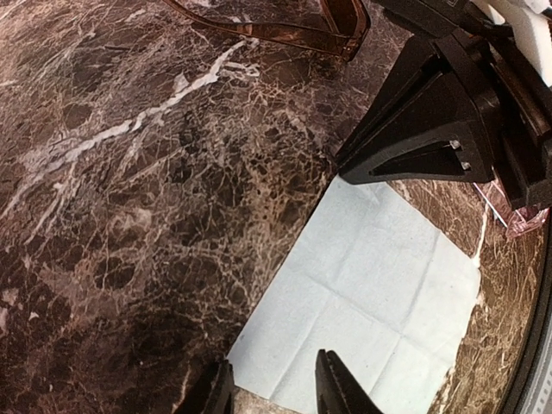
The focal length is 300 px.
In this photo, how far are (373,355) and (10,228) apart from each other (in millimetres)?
198

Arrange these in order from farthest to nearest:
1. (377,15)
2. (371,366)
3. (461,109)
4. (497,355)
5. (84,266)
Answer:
(377,15)
(497,355)
(371,366)
(84,266)
(461,109)

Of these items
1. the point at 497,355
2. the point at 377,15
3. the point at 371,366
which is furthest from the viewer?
the point at 377,15

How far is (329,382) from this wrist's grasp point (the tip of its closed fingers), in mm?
24

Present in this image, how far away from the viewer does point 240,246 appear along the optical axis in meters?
0.136

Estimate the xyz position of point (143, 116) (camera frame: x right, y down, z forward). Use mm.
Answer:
(-64, -47, 137)

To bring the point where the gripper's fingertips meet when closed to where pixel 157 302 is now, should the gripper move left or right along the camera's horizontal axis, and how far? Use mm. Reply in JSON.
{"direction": "left", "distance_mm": 51}

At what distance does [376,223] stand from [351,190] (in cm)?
2.4

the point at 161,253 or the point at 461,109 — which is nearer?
the point at 461,109

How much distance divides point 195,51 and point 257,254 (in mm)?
122

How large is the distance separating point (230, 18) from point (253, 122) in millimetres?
84

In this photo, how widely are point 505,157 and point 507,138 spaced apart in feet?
0.060

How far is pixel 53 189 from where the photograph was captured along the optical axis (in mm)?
117

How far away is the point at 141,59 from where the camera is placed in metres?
0.144

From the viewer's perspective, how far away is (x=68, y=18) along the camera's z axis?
0.450 feet

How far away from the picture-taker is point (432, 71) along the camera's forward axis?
0.101 m

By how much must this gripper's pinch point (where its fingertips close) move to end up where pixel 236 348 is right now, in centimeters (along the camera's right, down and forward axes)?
(-1.7, 1.0, 3.2)

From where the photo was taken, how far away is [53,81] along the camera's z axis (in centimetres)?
12.7

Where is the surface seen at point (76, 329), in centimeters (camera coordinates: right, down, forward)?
(-8.6, 5.4, 10.6)

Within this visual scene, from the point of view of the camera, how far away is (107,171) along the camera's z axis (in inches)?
4.99

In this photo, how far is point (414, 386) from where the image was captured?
0.143 m

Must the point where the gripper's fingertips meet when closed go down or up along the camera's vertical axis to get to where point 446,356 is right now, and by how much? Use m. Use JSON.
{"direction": "down", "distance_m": 0.044}

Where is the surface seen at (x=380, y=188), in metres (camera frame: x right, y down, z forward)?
(0.066, -0.012, 0.166)

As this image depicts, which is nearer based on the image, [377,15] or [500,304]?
[500,304]

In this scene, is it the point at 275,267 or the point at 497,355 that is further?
the point at 497,355

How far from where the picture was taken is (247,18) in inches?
6.76

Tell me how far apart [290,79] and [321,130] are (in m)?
0.037
